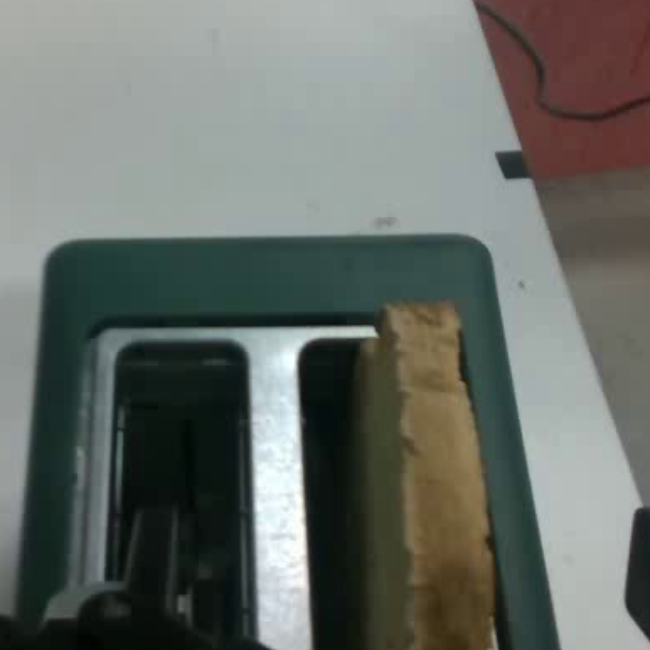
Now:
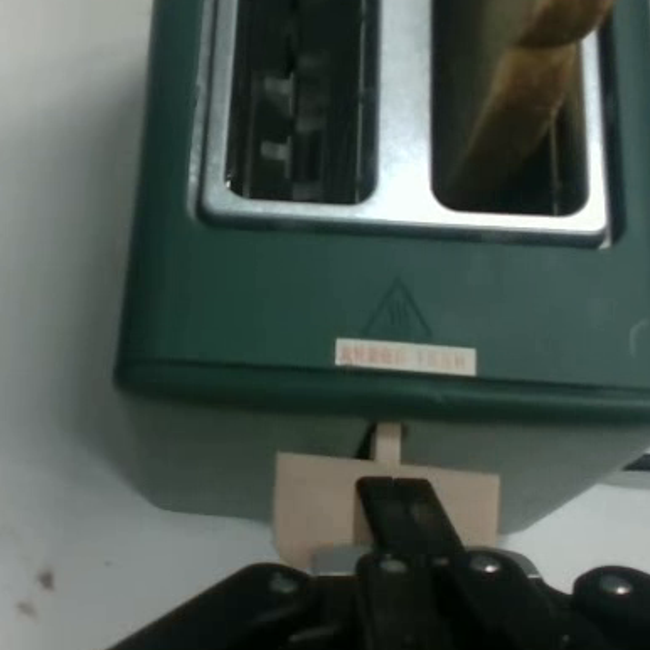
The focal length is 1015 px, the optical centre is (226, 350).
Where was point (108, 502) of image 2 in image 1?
out of view
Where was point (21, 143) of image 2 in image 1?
out of view
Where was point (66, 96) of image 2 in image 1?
out of view
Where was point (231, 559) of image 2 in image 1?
out of view
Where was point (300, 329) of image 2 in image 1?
out of view
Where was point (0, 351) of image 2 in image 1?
out of view
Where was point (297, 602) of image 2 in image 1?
moved
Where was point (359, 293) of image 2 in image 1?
out of view
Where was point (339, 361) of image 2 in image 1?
out of view
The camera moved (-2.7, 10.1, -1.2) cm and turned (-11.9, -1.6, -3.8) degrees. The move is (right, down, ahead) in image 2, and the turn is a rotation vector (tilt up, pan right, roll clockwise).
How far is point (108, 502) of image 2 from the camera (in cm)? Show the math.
In image 1: out of view, so can't triangulate
Estimated depth ≈ 37.9 cm
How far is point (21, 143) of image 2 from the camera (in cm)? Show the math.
In image 1: out of view, so can't triangulate
Estimated depth ≈ 42.9 cm
